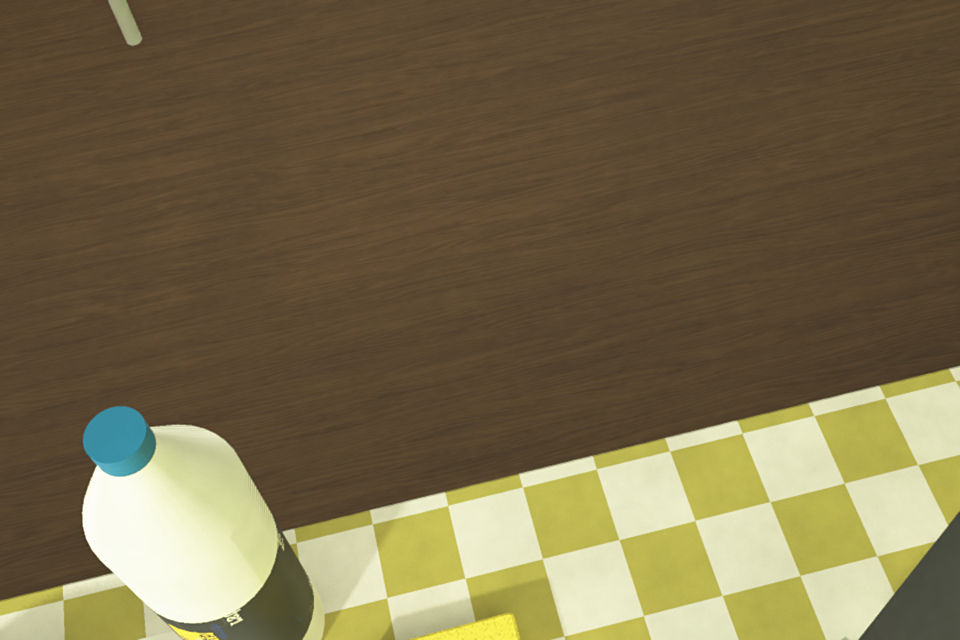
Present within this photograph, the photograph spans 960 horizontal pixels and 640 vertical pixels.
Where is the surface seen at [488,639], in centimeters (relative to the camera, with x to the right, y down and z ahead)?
(0.6, 21.5, 74.1)

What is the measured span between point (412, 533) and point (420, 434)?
714 millimetres

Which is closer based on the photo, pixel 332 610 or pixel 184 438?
pixel 184 438

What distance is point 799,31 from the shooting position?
189.1 centimetres

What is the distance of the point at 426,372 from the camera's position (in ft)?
5.191

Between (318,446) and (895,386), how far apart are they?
87.6cm

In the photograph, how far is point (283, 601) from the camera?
2.235 ft

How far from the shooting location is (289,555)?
68.6cm

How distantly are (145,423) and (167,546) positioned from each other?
0.072 metres

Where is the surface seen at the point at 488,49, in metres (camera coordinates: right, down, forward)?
(0.015, -0.469, 1.913)

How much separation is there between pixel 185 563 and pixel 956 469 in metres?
0.565

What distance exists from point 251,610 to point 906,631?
0.372m

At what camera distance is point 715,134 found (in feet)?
5.847

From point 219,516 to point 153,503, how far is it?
39 millimetres

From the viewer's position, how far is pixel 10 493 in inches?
59.89

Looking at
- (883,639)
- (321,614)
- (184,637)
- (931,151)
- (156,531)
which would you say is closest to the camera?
(883,639)

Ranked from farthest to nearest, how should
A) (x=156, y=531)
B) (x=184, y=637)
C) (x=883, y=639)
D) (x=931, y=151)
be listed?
(x=931, y=151)
(x=184, y=637)
(x=156, y=531)
(x=883, y=639)

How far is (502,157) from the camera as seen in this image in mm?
1784

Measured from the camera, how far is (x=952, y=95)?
5.890ft

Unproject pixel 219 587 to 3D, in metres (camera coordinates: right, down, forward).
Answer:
(-0.142, 0.146, 0.602)

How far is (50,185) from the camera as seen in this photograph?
5.940ft

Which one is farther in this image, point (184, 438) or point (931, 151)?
point (931, 151)

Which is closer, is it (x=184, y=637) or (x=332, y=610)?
(x=184, y=637)
